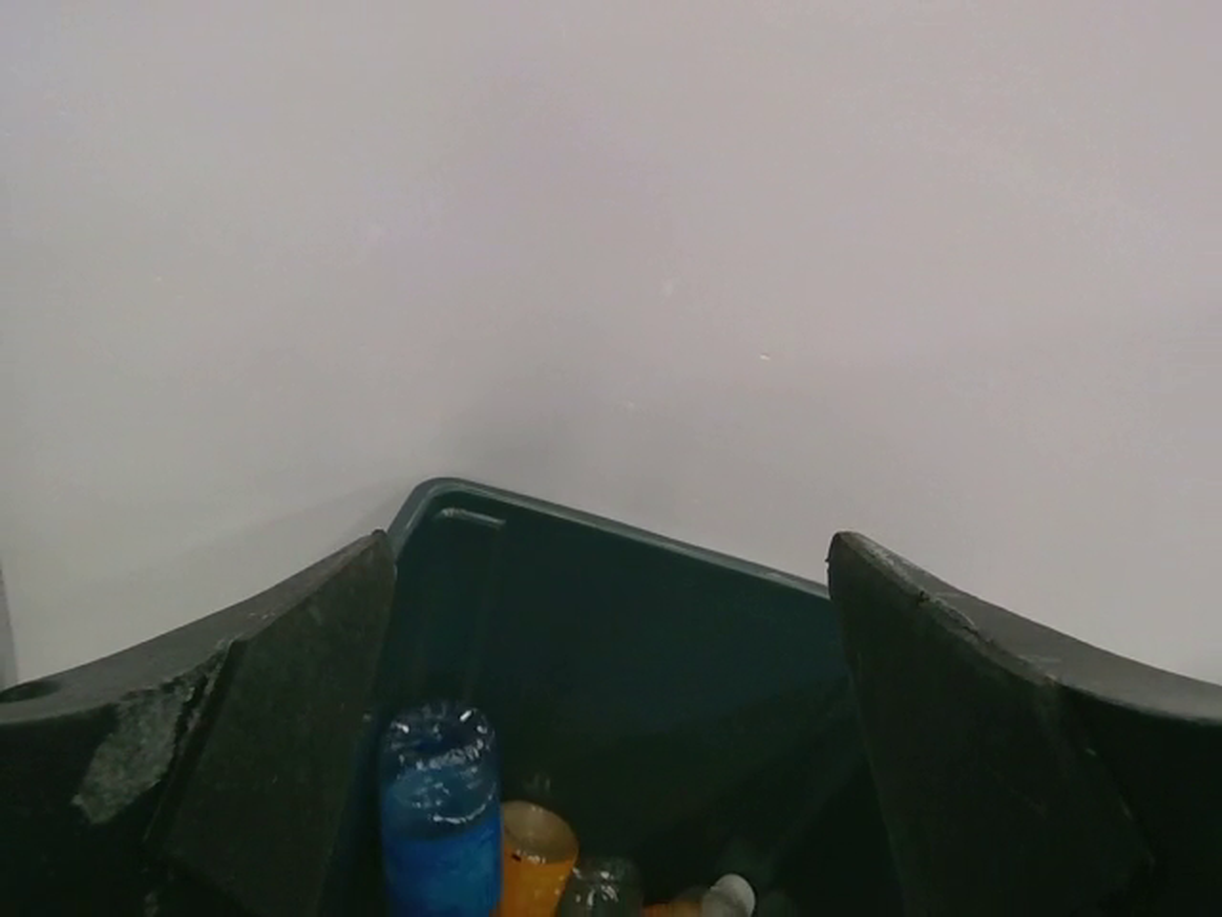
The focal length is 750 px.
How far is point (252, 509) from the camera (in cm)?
43.6
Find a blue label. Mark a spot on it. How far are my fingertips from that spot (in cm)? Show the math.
Where the fingertips would meet: at (608, 553), depth ≈ 14.9 cm
Blue label: at (440, 877), depth ≈ 37.6 cm
Forward = object depth - fingertip depth = 37.6 - 14.9 = 22.7 cm
Right of the fingertips ≈ -8.8 cm
Down from the fingertips ≈ 19.2 cm
Straight-line distance = √(forward² + right² + down²) = √(22.7² + (-8.8)² + 19.2²) = 31.0 cm
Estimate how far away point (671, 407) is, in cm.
38.0
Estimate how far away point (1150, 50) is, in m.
0.284
